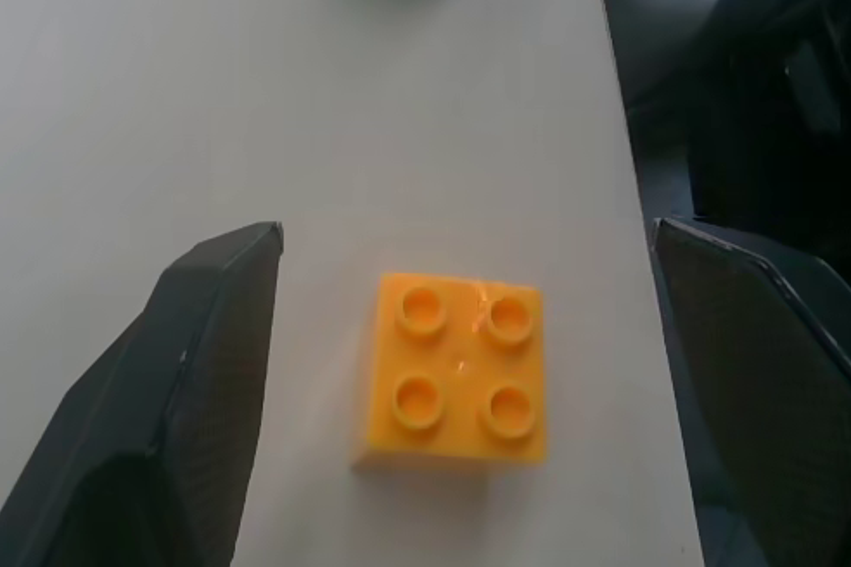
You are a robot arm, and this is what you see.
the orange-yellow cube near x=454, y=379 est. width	3.2 centimetres
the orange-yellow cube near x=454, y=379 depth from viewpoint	12.0 centimetres
